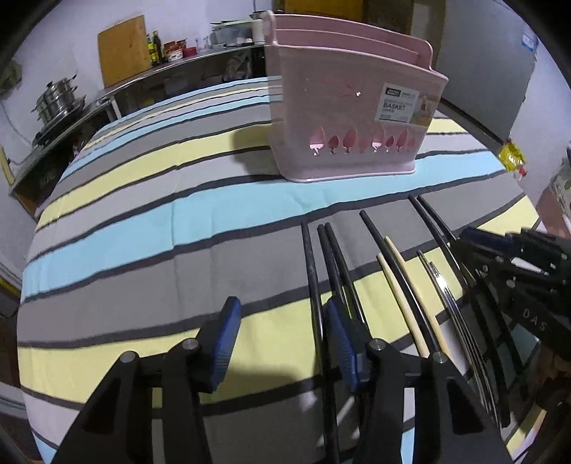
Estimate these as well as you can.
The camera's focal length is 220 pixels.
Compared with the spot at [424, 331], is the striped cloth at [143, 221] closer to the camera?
no

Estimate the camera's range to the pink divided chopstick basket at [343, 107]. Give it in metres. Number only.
0.128

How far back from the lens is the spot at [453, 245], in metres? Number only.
0.140

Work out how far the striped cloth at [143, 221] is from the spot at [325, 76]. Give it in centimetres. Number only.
17.3

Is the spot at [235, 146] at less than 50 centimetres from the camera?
yes

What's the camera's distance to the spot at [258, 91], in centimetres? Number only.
30.9

